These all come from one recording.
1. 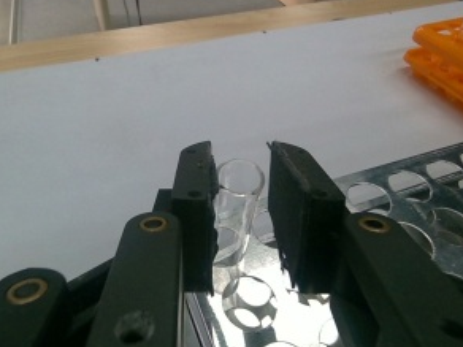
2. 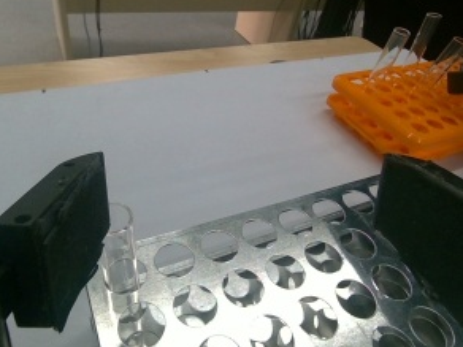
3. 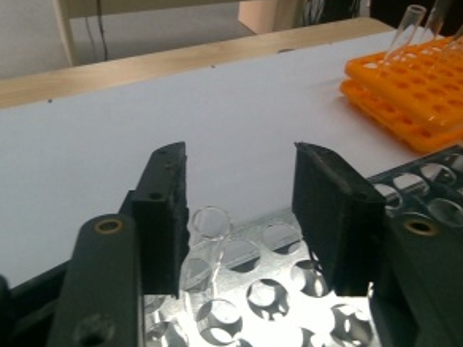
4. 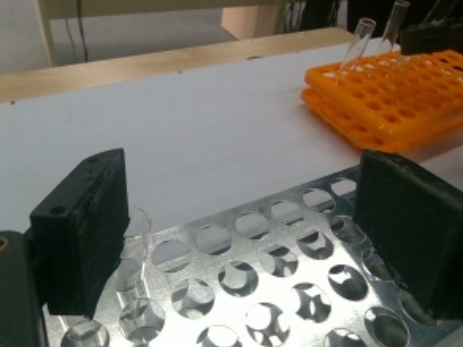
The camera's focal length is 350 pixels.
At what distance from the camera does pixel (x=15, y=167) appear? 28.6 cm
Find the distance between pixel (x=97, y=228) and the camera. 7.5 cm
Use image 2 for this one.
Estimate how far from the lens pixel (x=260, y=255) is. 17.0 cm
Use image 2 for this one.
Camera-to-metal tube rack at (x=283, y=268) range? 16.7 cm
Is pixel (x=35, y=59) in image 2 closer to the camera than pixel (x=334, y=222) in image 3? No
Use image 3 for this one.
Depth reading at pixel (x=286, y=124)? 36.4 cm
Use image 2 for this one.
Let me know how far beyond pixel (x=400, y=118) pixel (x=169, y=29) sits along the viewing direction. 188.7 cm
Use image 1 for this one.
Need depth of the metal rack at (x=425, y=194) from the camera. 16.1 cm
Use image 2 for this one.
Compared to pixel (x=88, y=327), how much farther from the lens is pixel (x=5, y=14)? 181.9 cm
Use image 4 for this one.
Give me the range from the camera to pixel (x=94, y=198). 7.4 cm
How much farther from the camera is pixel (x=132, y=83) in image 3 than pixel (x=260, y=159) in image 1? 16.2 cm
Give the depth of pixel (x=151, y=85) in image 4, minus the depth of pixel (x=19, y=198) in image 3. 15.3 cm
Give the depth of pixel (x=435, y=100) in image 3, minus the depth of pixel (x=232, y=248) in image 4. 15.8 cm
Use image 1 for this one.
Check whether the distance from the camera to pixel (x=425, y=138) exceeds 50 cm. No
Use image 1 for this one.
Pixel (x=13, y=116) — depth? 27.6 cm
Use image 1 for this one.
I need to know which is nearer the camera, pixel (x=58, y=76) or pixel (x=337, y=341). Pixel (x=337, y=341)
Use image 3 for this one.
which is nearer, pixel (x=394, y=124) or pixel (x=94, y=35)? Pixel (x=394, y=124)
